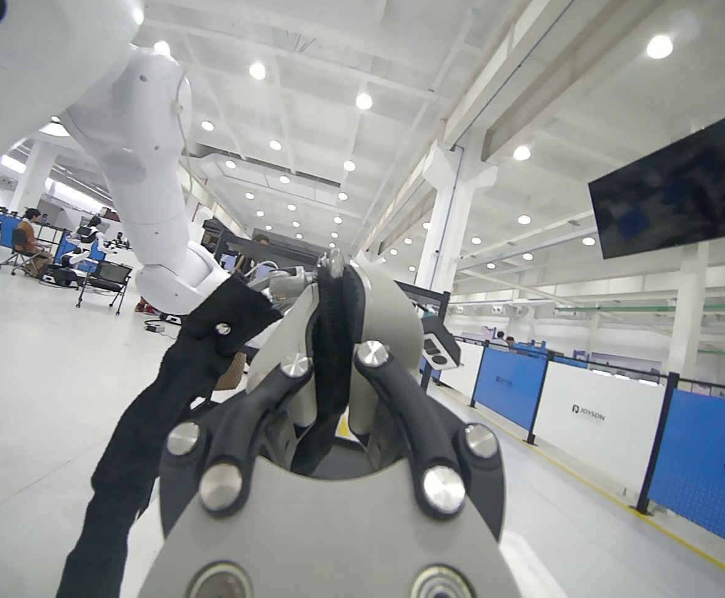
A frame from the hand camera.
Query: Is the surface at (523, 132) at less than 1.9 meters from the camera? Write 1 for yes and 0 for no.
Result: 0
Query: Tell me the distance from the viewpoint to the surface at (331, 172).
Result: Roughly 5.58 meters from the viewpoint.
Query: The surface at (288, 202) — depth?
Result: I'd estimate 6.50 meters.
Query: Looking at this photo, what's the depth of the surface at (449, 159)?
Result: The camera is 4.02 meters from the surface at (449, 159).
